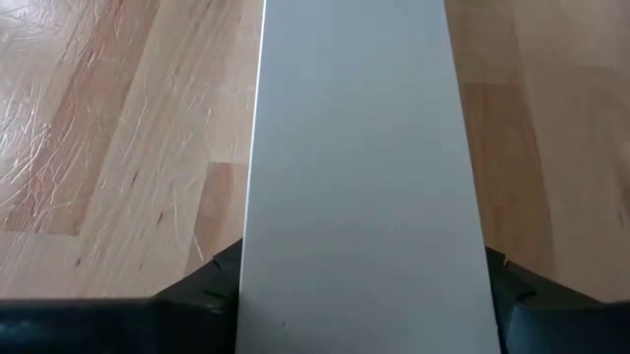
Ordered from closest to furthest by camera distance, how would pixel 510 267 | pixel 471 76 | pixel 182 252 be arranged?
pixel 510 267
pixel 182 252
pixel 471 76

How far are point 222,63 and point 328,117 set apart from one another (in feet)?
0.256

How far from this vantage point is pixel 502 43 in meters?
0.136

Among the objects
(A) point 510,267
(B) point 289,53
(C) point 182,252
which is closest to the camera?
(A) point 510,267

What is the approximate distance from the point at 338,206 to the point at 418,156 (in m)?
0.023

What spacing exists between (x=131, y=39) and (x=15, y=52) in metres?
0.052

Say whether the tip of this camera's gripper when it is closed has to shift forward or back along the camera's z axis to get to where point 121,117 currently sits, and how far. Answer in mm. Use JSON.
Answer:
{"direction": "forward", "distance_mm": 20}

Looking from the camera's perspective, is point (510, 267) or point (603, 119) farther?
point (603, 119)

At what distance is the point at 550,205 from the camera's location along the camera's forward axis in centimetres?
11.2

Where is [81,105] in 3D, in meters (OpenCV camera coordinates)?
(-0.099, -0.031, 0.132)

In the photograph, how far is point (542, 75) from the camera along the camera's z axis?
13.0cm

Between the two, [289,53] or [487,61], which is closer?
[289,53]

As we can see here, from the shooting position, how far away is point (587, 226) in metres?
0.109

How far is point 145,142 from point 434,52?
0.359ft

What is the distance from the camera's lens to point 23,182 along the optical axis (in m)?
0.121

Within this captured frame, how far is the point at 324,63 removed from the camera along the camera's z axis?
3.47 inches

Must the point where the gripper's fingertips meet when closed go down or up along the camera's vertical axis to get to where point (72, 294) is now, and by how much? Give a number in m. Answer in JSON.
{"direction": "down", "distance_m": 0.020}

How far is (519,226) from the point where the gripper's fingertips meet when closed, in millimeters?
60

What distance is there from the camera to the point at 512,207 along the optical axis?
11.2 cm

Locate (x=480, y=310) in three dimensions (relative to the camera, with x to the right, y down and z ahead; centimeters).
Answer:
(3.3, 2.6, 6.4)

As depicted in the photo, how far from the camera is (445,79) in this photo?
8.6 centimetres

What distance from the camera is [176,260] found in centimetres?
11.0

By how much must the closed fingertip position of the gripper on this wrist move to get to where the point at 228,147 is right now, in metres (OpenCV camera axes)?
(-0.044, -0.031, 0.014)

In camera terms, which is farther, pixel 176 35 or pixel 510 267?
pixel 176 35

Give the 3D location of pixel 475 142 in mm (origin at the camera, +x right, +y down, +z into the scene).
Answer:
(60, -14, 121)
